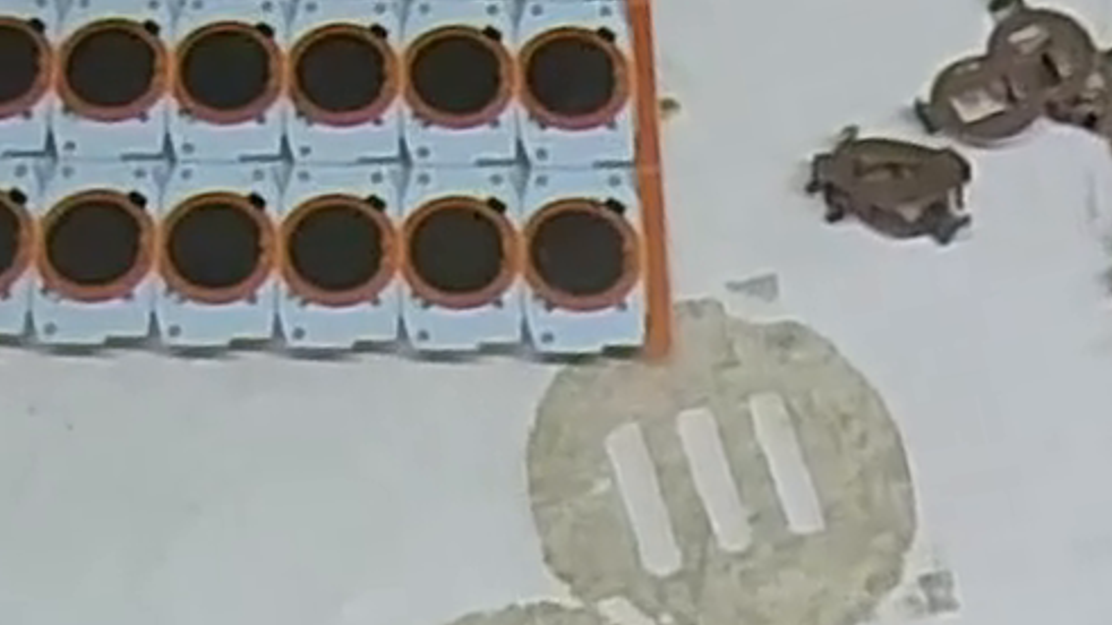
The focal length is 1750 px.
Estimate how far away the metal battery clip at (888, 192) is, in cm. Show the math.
Opposite edges: (805, 183), (969, 216)
Real size ≈ 2.6 cm
Size in the image = √((969 − 805)² + (216 − 183)²) = 167 px
Depth = focal length × real size / size in the image = 1750 × 2.6 / 167 = 27.2 cm
